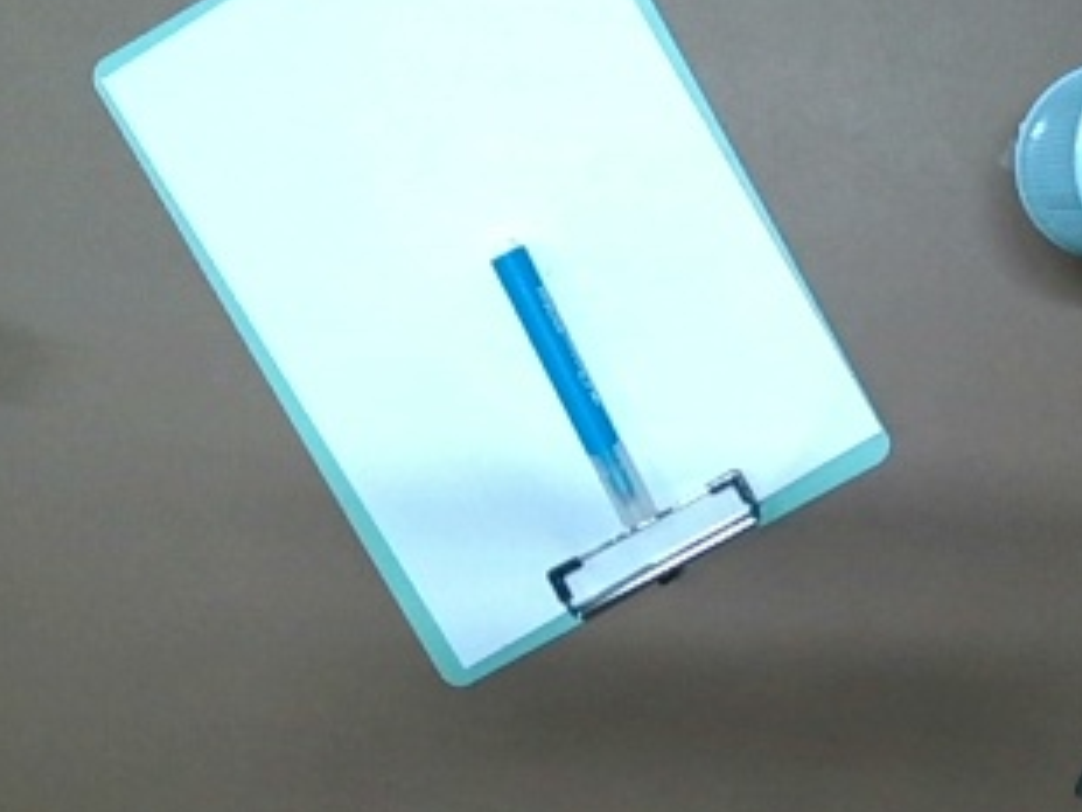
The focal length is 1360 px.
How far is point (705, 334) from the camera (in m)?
0.579
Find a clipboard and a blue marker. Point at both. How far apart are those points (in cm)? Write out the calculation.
Clipboard: at (449, 82), depth ≈ 57.1 cm
Blue marker: at (519, 274), depth ≈ 56.4 cm
Offset in the image plane ≈ 8.7 cm
Depth offset = 57.1 - 56.4 = 0.7 cm
Total distance = √(offset in the image plane² + depth offset²) = √(8.7² + 0.7²) = 8.7 cm
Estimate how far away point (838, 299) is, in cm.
57.9
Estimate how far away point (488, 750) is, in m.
0.605
